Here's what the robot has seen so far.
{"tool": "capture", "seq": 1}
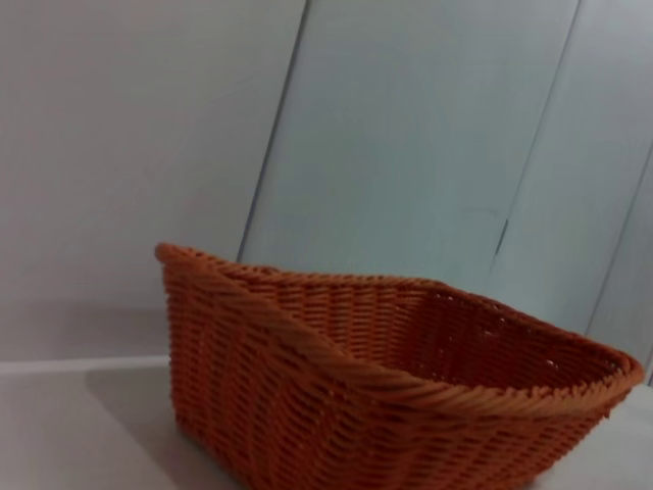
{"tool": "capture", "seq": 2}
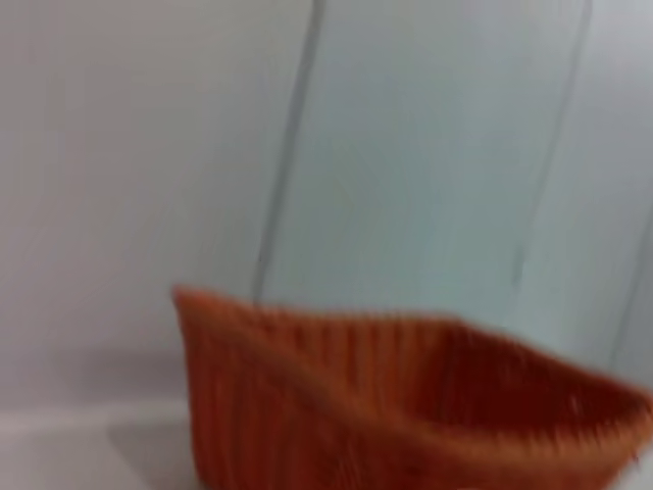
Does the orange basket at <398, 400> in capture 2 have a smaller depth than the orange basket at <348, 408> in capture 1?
No
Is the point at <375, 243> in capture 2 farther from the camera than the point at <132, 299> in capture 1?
Yes
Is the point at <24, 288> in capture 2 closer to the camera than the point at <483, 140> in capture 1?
Yes
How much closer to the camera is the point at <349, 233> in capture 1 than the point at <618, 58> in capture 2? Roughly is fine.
16 cm
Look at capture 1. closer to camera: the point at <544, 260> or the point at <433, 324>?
The point at <433, 324>
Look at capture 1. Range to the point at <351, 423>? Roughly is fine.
About 29 cm
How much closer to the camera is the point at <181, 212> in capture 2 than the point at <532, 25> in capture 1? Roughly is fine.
18 cm
